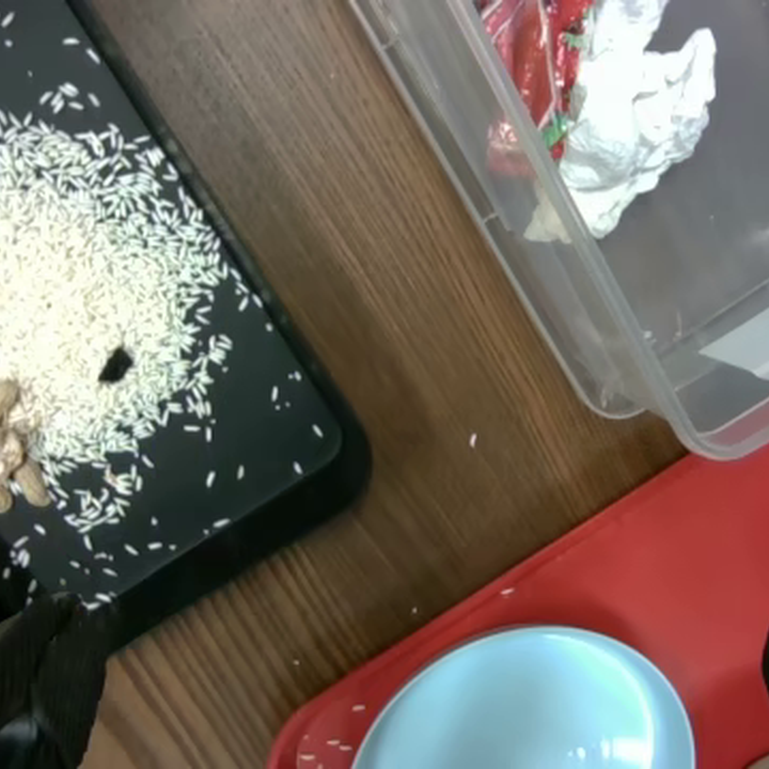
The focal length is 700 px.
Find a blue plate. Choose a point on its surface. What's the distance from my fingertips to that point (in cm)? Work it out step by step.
Where the fingertips would meet: at (427, 632), depth: about 9.5 cm
Blue plate: at (545, 697), depth: about 36.3 cm
Ahead = object depth - fingertip depth = 36.3 - 9.5 = 26.8 cm
Right of the fingertips: about 6.0 cm
Down from the fingertips: about 12.9 cm
Straight-line distance = sqrt(ahead^2 + right^2 + down^2) = sqrt(26.8^2 + 6.0^2 + 12.9^2) = 30.3 cm
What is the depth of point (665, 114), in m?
0.294
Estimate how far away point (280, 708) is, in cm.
33.9
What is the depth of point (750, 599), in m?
0.378
